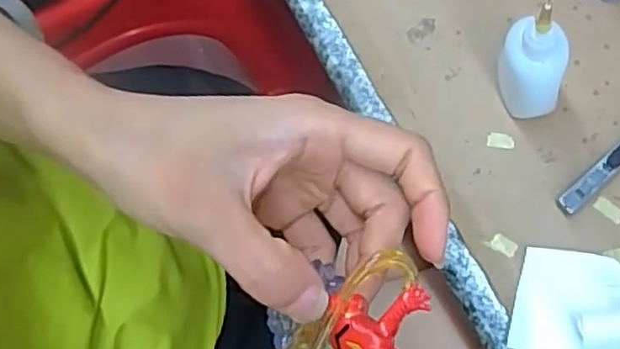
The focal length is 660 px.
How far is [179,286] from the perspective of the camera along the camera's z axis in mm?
420

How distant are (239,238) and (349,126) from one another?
5.4cm

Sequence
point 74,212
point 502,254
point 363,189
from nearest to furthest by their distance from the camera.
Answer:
point 363,189 < point 502,254 < point 74,212

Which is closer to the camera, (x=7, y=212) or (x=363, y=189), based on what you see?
(x=363, y=189)

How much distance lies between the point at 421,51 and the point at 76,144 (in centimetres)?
19.1

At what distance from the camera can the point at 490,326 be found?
337 millimetres

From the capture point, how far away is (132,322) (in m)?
0.402

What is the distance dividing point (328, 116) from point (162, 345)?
0.234 meters

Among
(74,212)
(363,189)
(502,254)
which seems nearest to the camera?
(363,189)

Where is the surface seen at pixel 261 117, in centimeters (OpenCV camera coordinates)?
(-1.6, -2.0, 23.6)

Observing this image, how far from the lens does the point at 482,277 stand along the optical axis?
34.2 cm

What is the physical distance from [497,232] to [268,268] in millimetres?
160

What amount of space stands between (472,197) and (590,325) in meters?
0.088

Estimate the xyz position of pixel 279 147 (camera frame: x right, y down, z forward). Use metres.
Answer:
(-0.009, -0.009, 0.233)

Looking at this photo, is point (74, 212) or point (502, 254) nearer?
point (502, 254)

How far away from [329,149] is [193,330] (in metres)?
0.229

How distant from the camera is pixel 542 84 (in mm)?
304

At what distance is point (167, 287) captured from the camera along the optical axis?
0.415m

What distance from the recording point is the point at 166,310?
0.412 metres

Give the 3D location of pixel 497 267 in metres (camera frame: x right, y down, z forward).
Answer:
(0.098, 0.049, 0.334)

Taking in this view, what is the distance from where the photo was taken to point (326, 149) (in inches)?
9.36

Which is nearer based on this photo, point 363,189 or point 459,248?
point 363,189

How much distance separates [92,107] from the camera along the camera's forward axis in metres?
0.245
